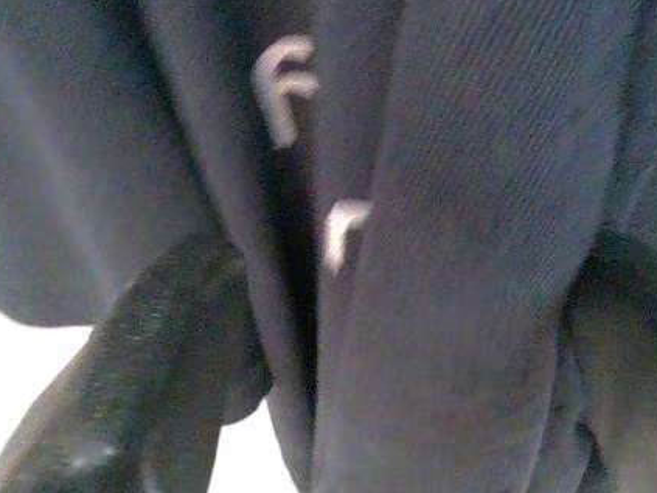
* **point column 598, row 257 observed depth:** 9 centimetres
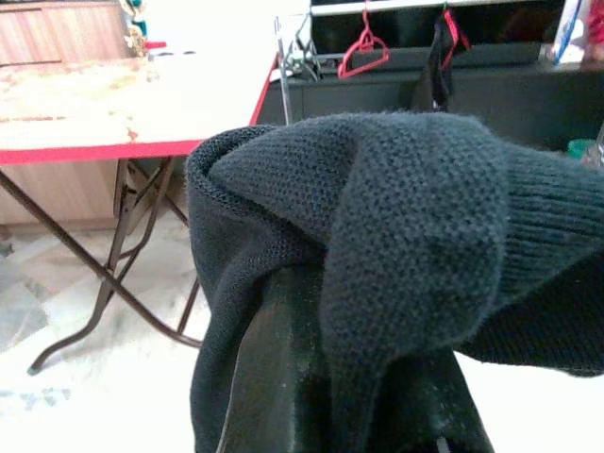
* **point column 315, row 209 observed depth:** 6 centimetres
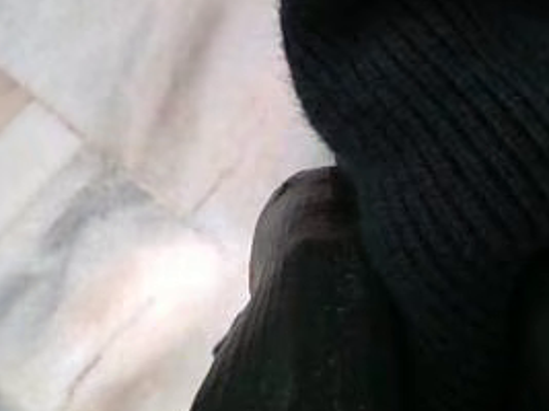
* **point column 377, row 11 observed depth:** 6 centimetres
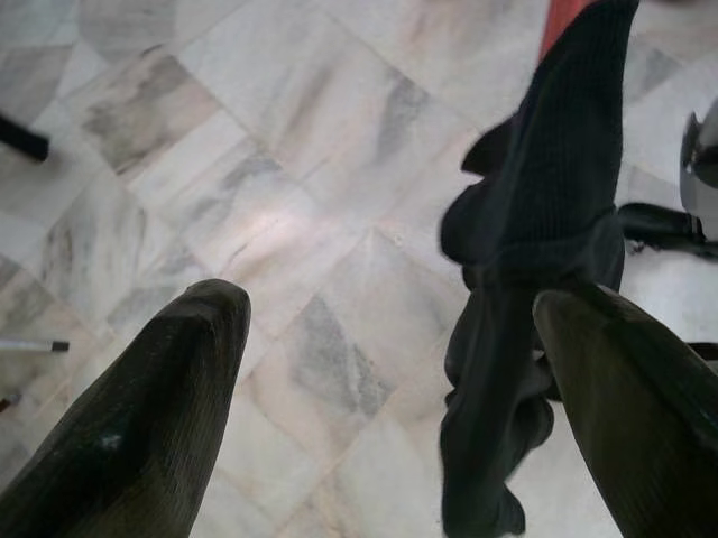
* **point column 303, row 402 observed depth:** 84 centimetres
